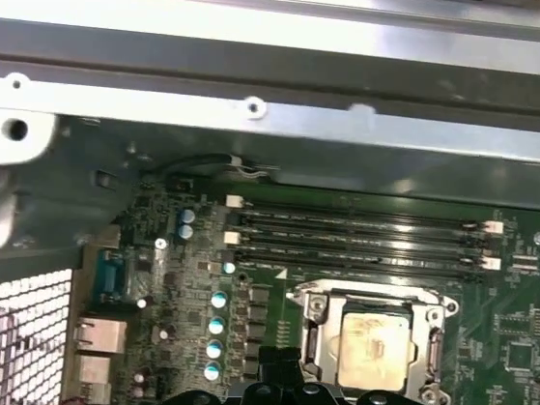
Operator: Depth of the point at (234,29) minus depth of the point at (111,117)?
Robot: approximately 7.1 inches
Operator: What's the depth to the silvery cpu cover at (315,316)?
Robot: approximately 8.8 inches
Operator: how far between the point at (383,175) and the silvery cpu cover at (315,316)
Robot: approximately 3.6 inches
Operator: Based on this photo, what's the distance between the point at (111,117) and the point at (458,343)?
Robot: approximately 9.2 inches
Operator: Estimate the distance from the camera to the point at (403,274).
Robot: approximately 9.0 inches
Operator: Need depth of the point at (15,129) from the camera.
Robot: approximately 3.3 inches
